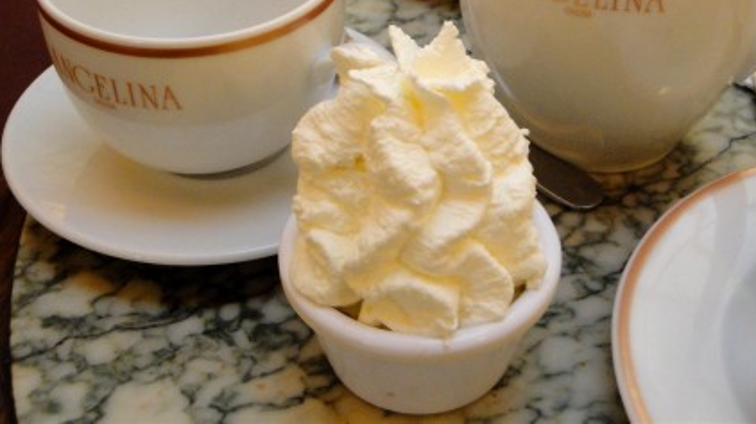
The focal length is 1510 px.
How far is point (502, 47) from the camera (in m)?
0.466
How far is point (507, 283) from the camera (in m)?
0.392
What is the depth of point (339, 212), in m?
0.400
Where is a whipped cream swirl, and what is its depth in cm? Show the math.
Location: (412, 192)
Edge pixels: (395, 27), (430, 335)
Apparent size = √((430 − 395)² + (335 − 27)²) = 310 px
Actual size ≈ 8.1 cm
Depth = focal length × actual size / apparent size = 1510 × 8.1 / 310 = 39.5 cm
